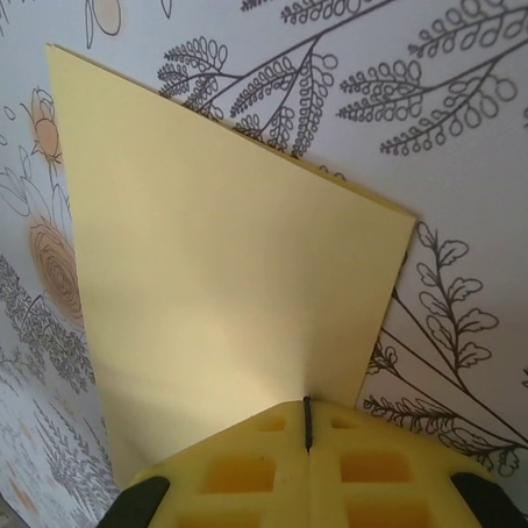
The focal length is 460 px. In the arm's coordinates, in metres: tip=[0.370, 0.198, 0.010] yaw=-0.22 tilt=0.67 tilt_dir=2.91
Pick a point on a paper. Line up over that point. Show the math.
Paper: pixel (236, 271)
Spot straight below the gripper: (312, 418)
Gap right in the image ≈ -0.017 m
Gap up in the image ≈ 0.030 m
Image right, in the arm's axes = (cos(yaw), sin(yaw)) = (cos(-0.22), sin(-0.22)) = (0.976, -0.218)
Image up, in the arm's axes = (-sin(yaw), cos(yaw)) = (0.218, 0.976)
Move = gap right × image right + gap up × image up = -0.017 × (0.976, -0.218) + 0.030 × (0.218, 0.976) = (-0.010, 0.033) m
New position = tip + move = (0.370, 0.198) + (-0.010, 0.033) = (0.360, 0.231) m
Distance to move = √((-0.010)² + 0.033²) = 0.034 m
Already lined up (within 0.02 m)? 0.034 ≥ 0.02, so no
